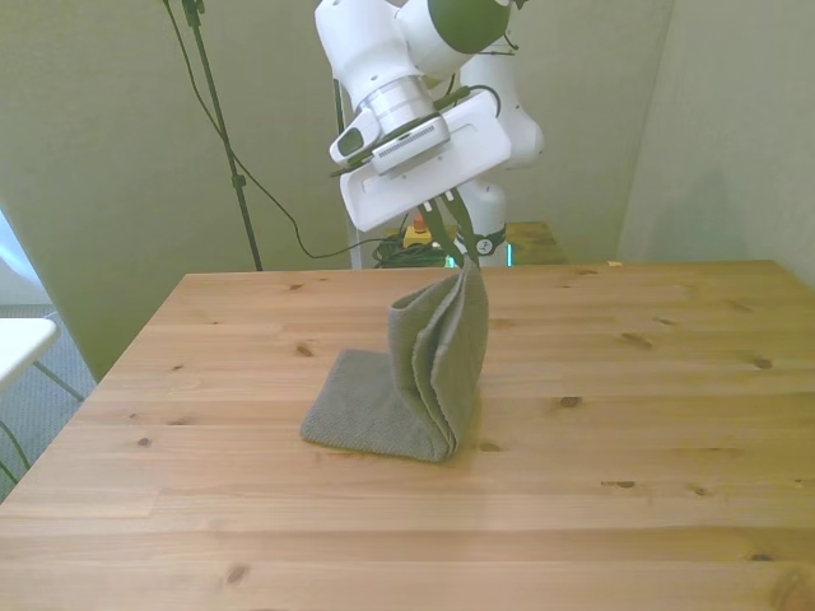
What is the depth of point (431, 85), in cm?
62.7
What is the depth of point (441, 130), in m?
0.557
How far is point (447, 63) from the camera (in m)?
0.583
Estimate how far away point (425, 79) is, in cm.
61.0
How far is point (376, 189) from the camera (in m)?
0.577
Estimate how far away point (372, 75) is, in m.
0.534
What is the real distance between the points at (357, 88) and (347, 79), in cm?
1.9
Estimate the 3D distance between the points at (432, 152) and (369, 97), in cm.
8.9
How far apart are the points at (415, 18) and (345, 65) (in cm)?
9.8
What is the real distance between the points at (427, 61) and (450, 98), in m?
0.061
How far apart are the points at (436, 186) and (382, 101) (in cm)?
10.7
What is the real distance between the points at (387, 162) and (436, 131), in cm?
6.4
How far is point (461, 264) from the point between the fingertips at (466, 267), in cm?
1.3
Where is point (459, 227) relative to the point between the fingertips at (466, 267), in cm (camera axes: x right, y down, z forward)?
-1.1, -4.6, -1.8
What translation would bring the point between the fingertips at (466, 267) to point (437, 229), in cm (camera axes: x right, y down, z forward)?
-3.6, -4.3, -1.4
